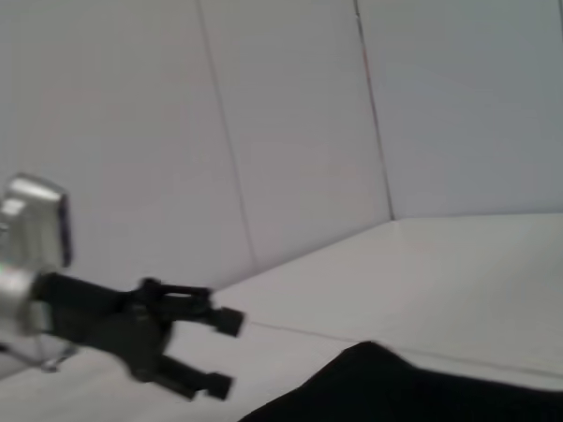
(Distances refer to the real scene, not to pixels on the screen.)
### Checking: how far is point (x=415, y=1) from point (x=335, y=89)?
8.5 inches

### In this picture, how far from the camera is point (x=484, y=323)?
23.3 inches

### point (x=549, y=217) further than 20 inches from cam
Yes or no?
Yes

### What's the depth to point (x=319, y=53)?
43.4 inches

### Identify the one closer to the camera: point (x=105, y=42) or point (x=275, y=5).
Point (x=105, y=42)

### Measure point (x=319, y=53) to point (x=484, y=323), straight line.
26.7 inches

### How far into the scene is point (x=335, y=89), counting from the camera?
44.7 inches

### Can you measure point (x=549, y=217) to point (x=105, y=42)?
30.9 inches

